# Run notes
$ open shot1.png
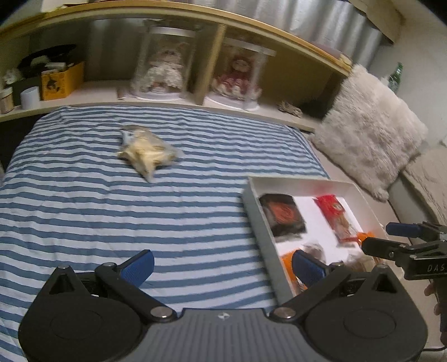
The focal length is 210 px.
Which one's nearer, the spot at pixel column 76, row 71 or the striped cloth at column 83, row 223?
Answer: The striped cloth at column 83, row 223
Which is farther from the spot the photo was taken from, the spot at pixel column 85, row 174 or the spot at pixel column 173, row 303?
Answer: The spot at pixel column 85, row 174
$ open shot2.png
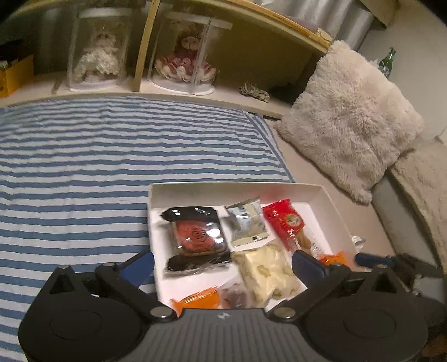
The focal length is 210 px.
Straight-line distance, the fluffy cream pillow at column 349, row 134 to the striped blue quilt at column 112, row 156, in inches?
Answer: 20.7in
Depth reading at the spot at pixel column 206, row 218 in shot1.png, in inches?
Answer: 12.9in
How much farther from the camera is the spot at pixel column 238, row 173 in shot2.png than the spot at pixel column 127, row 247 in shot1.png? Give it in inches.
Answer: 5.2in
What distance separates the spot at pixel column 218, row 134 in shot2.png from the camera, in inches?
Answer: 16.6in
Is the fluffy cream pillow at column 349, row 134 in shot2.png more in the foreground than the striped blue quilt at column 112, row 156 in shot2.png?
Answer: No
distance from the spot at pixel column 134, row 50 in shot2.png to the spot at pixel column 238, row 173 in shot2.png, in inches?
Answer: 16.5in
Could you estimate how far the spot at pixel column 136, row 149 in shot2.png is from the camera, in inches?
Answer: 13.0in
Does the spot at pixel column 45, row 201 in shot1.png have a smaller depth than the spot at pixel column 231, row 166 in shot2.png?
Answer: Yes
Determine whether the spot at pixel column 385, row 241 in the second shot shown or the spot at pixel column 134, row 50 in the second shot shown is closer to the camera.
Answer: The spot at pixel column 134, row 50 in the second shot shown
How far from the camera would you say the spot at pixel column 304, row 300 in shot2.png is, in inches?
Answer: 2.6in
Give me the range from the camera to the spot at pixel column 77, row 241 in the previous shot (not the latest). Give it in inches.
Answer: 8.8in
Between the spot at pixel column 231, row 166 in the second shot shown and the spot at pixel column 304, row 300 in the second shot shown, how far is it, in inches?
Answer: 13.2in
